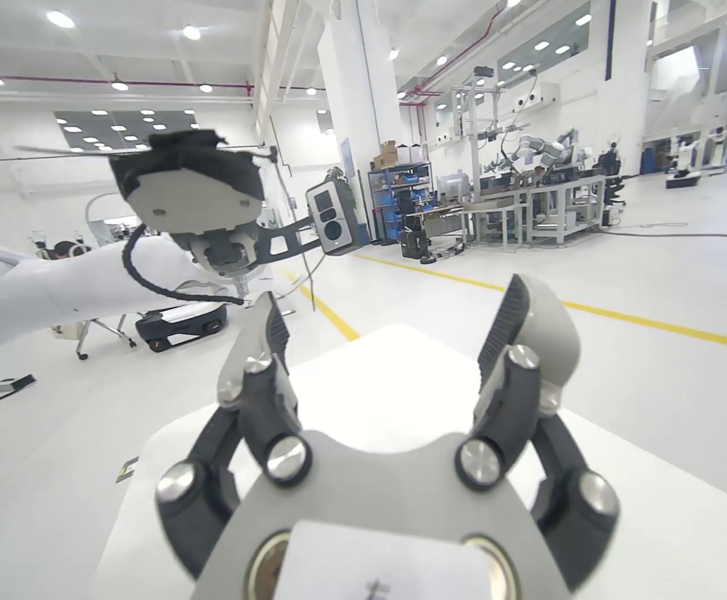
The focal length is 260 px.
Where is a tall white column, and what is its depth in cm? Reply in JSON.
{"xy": [354, 46], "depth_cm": 470.6}
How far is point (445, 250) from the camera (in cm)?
415.0
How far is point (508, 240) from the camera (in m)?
3.917
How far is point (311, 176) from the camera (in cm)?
680.9
